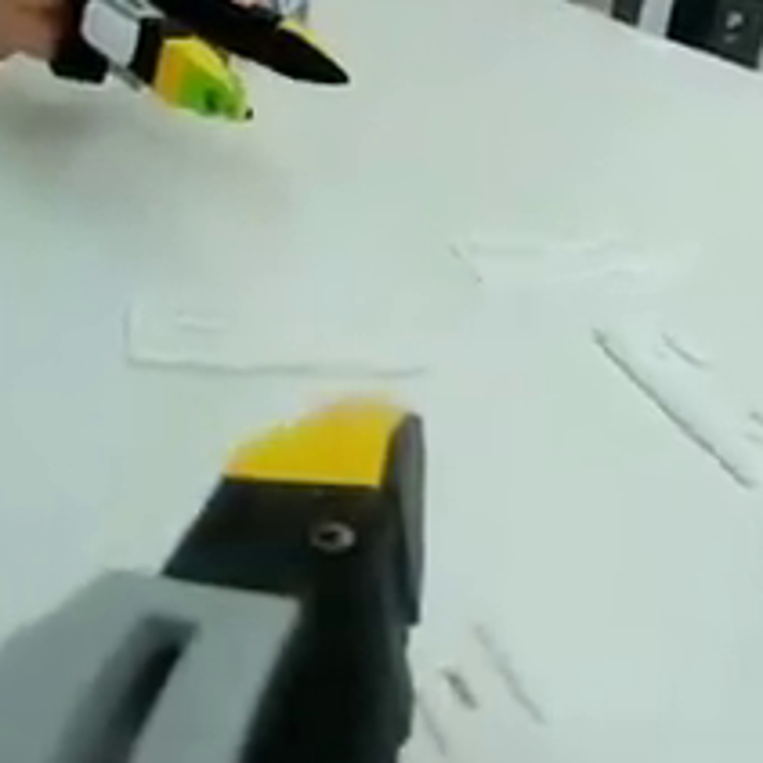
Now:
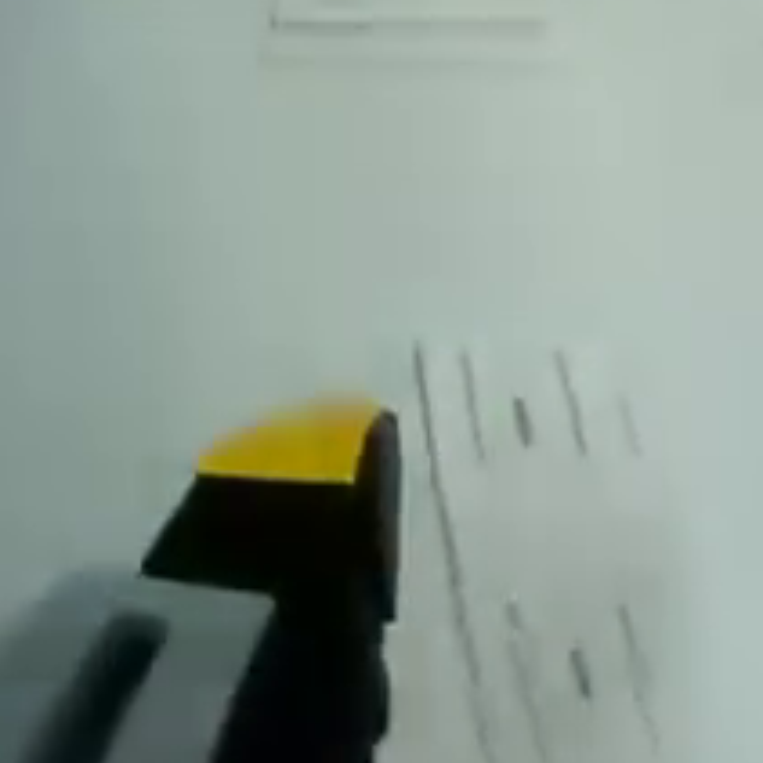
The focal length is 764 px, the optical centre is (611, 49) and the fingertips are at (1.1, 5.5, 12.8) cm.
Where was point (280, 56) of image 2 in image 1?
[133, 385]
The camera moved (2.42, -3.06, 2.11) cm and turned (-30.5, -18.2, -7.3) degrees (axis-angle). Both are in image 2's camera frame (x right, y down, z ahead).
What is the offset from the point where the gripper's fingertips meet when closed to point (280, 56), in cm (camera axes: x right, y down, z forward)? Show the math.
In image 1: (133, 385)
Lens distortion: too large to triangulate
Depth by eye ≈ 22.7 cm
Right of the camera ≈ -10.5 cm
Down from the camera ≈ 0.2 cm
From the fingertips = (right, down, depth) − fingertips = (-10.5, 0.2, 22.7) − (1.1, 5.5, 12.8) = (-11.6, -5.3, 9.9) cm
Is that point where the fingertips would close? no
